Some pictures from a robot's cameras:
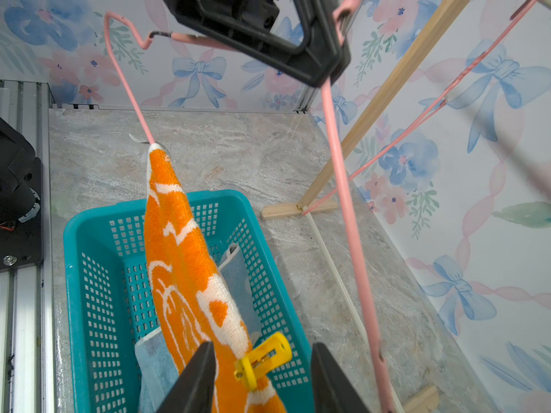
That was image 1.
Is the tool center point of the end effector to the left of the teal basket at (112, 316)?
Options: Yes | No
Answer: No
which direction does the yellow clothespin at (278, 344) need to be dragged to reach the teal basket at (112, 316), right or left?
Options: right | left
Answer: left
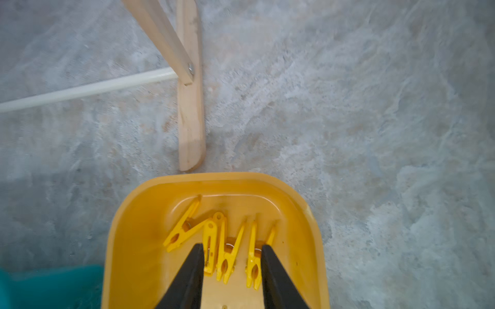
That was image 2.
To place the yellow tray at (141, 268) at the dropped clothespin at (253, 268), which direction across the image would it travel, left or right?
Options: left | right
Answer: right
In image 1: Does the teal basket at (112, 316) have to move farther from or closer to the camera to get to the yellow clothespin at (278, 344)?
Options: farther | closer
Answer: closer
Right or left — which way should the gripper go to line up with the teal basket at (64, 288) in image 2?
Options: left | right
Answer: left
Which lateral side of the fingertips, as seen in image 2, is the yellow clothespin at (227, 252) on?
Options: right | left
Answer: left
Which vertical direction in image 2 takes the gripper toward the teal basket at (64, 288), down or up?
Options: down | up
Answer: down
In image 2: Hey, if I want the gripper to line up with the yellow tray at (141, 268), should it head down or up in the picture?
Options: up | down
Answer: down
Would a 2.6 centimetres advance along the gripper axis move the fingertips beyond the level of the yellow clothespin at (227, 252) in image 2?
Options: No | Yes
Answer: No
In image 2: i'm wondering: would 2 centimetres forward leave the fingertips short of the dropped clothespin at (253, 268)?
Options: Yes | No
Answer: Yes
